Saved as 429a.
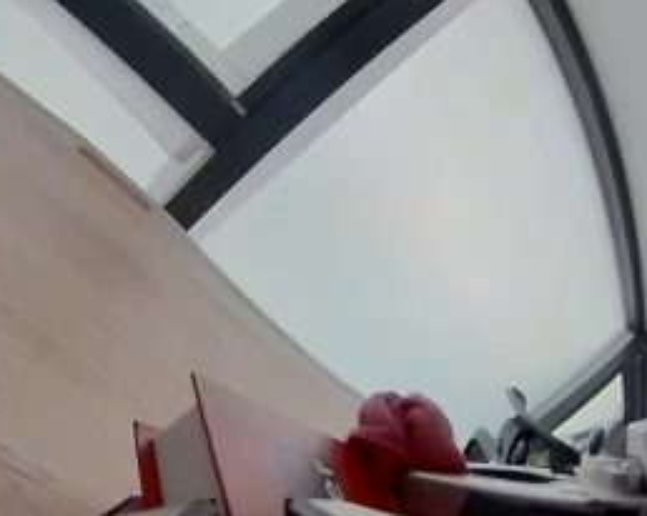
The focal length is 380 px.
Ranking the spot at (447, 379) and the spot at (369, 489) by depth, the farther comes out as the spot at (447, 379).
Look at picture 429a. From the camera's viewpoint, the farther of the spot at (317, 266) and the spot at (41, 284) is the spot at (317, 266).
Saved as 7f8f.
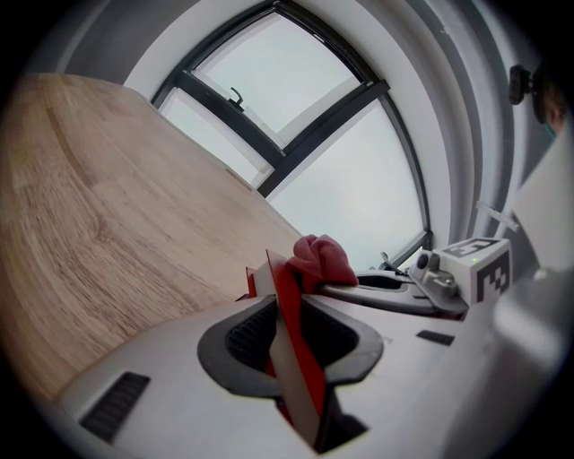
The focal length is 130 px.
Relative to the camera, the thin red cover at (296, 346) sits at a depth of 8.7 centimetres.
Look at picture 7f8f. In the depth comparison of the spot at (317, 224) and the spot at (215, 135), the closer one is the spot at (215, 135).
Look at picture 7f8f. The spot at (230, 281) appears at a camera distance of 14.8 centimetres.
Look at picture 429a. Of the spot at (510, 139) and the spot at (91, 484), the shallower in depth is the spot at (91, 484).
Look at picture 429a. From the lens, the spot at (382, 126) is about 92.3 centimetres away.
